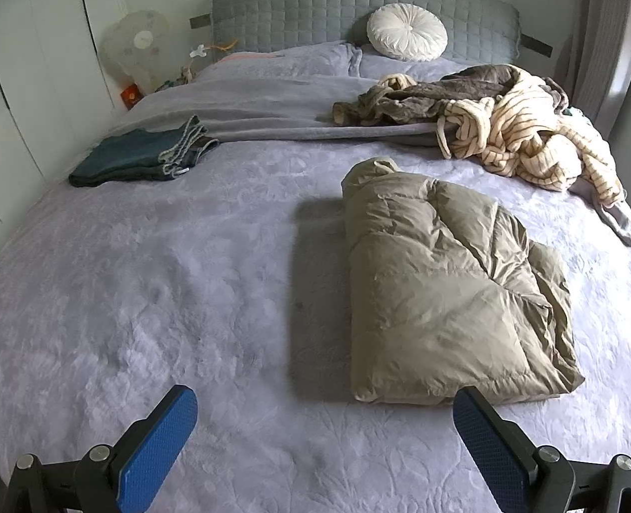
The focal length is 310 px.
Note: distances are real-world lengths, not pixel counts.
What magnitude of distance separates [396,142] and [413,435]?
65.2cm

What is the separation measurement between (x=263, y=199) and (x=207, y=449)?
0.428m

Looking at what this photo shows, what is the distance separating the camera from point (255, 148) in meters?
0.712

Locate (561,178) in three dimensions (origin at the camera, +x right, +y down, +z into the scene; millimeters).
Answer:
(581, -212, 554)

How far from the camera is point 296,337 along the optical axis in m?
0.383

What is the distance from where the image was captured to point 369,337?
302 mm

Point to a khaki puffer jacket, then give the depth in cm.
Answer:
(452,293), 29.6 cm

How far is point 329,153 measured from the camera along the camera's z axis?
0.680 metres

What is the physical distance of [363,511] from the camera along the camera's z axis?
0.775 ft

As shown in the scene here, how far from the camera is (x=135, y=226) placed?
0.536 m

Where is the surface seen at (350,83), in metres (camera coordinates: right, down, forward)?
(0.113, -0.594, 0.935)

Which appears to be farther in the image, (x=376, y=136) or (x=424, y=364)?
(x=376, y=136)

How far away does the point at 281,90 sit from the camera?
95.5 centimetres

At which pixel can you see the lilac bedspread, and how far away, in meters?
[172, 283], 0.444 meters

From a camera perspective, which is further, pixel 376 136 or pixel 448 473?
pixel 376 136

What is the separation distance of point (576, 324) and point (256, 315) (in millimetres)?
500

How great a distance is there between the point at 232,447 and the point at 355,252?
0.905ft

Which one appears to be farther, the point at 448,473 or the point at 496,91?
the point at 496,91

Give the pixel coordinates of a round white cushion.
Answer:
(407, 32)

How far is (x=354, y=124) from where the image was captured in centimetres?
72.4
